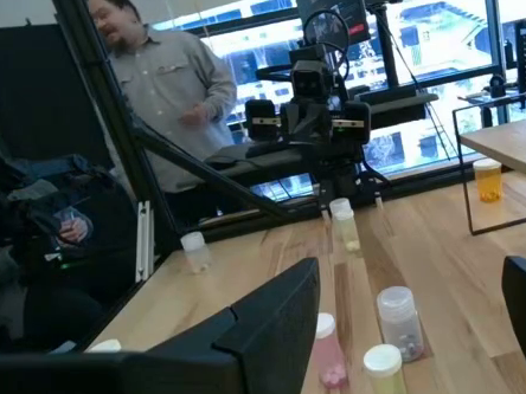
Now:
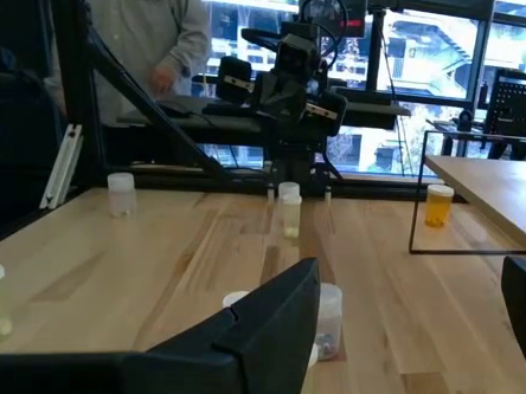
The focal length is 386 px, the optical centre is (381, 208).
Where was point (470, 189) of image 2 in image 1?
[512, 156]
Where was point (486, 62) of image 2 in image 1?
[502, 19]
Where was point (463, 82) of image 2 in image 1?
[485, 47]
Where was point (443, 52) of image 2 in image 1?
[457, 25]
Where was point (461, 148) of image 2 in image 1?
[501, 114]
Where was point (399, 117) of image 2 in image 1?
[428, 104]
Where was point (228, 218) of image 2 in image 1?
[292, 247]
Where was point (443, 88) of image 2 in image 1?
[467, 60]
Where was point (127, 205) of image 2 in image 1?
[203, 260]
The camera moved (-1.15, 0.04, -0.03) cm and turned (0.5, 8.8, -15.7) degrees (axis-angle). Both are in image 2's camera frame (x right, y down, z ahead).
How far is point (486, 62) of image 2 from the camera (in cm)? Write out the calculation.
Match in image 1: (502, 19)
Lens distortion: small
Corrected for the turn = (502, 19) rotated by (-0.5, -8.8, 15.7) degrees = (483, 61)
Parallax in x = 483 - 486 = -3 px, too small to triangulate
Depth ≈ 339.8 cm
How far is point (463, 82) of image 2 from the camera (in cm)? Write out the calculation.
Match in image 1: (485, 47)
Lens distortion: small
Corrected for the turn = (485, 47) rotated by (-0.5, -8.8, 15.7) degrees = (461, 82)
Parallax in x = 461 - 463 = -2 px, too small to triangulate
Depth ≈ 344.1 cm
